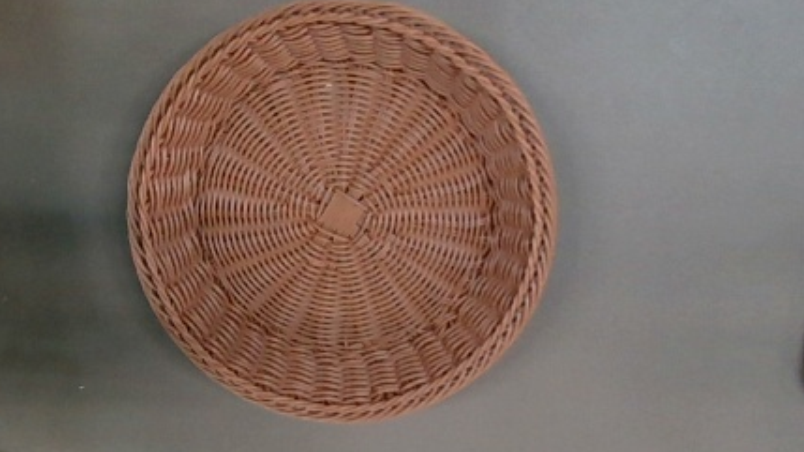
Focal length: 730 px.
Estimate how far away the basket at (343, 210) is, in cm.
49.7
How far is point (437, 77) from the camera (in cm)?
49.5
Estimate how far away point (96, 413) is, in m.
0.600
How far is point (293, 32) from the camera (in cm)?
47.6
